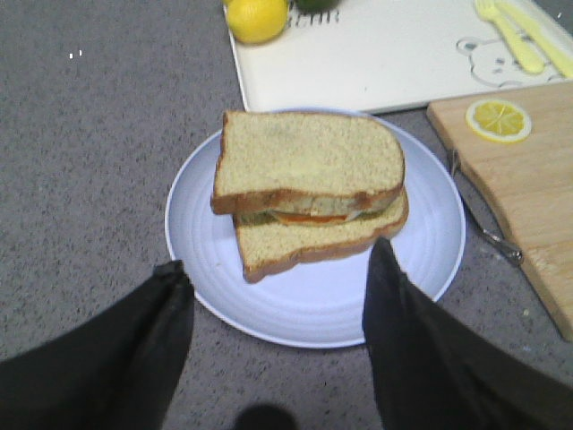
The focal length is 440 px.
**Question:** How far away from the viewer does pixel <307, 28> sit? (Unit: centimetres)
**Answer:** Close to 53.6 cm.

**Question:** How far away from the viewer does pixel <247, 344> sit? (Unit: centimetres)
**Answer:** Close to 30.3 cm.

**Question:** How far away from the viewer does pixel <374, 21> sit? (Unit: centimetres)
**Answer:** Close to 54.1 cm.

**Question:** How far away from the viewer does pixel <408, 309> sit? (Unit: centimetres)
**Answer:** Close to 9.4 cm.

